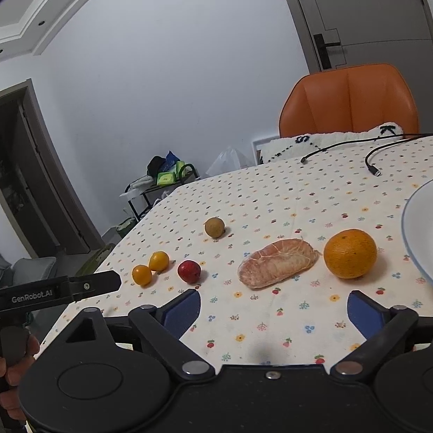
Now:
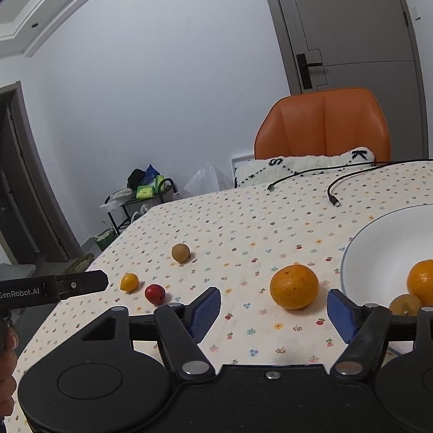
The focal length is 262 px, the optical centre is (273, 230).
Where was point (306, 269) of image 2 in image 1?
[363, 233]
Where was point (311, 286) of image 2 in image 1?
[370, 251]
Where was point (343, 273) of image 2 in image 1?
[405, 234]
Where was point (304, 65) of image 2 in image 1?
[322, 45]
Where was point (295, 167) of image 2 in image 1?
[323, 143]
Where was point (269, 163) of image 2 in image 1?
[296, 141]
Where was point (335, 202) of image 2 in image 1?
[374, 172]
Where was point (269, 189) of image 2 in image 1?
[302, 162]
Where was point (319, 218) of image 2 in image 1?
[361, 187]
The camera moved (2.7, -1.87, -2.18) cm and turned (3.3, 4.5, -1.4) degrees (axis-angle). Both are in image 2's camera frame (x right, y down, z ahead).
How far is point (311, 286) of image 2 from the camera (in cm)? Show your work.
Match in image 1: (370, 251)
Lens distortion: too large to triangulate
Depth by eye ≈ 22.0 cm
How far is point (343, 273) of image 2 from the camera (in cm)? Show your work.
Match in image 1: (405, 234)
Lens distortion: too large to triangulate
Depth by eye ≈ 20.5 cm
